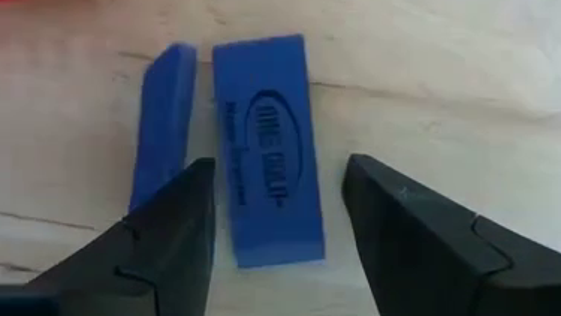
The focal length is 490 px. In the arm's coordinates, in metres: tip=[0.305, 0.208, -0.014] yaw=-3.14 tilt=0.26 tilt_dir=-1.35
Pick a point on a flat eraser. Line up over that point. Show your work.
Flat eraser: pixel (268, 147)
Where the gripper would land: (294, 184)
Offset right in the image ~ -0.006 m
Offset up in the image ~ 0.009 m
Image right, in the arm's axes = (cos(yaw), sin(yaw)) = (cos(-3.14), sin(-3.14)) = (-1.000, -0.002)
Image up, in the arm's axes = (-sin(yaw), cos(yaw)) = (0.002, -1.000)
Move = offset right * image right + offset up * image up = -0.006 * (-1.000, -0.002) + 0.009 * (0.002, -1.000) = (0.006, -0.009) m
Goal = tip + move = (0.305, 0.208) + (0.006, -0.009) = (0.311, 0.199) m
Distance to move = sqrt(0.006**2 + (-0.009)**2) = 0.011 m
Lined up before moving (within 0.02 m)? 0.011 < 0.02, so yes
